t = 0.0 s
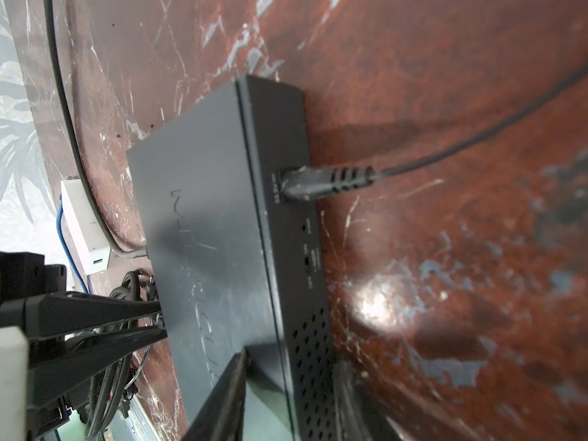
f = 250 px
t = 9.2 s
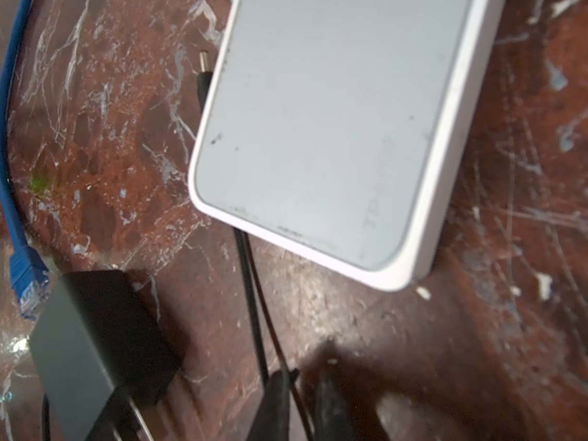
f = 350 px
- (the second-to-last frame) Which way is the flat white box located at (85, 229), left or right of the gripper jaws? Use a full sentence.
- To center on the flat white box located at (85, 229), the arm must translate left.
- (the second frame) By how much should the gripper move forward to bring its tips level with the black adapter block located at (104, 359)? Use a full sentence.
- The remaining forward travel before the fingers are even with the black adapter block located at (104, 359) is 0.6 inches.
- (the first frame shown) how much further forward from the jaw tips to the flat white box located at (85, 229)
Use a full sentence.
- Moving straight along its axis, the tool tip reaches the level of the flat white box located at (85, 229) after 7.9 inches.
